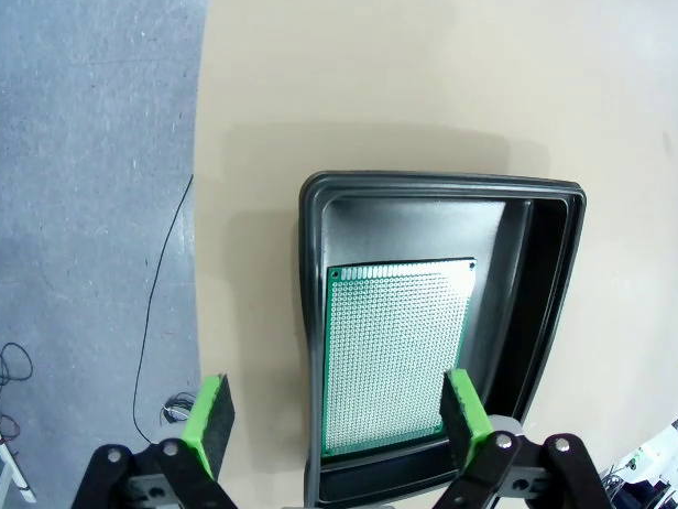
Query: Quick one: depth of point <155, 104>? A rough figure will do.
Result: ~867mm
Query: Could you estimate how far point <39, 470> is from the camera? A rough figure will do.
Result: ~1094mm
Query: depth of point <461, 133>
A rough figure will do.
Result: ~175mm
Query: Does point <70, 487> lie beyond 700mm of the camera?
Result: yes
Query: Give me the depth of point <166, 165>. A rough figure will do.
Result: ~929mm
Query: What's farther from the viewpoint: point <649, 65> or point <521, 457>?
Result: point <649, 65>
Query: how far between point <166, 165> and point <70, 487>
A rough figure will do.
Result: ~1378mm
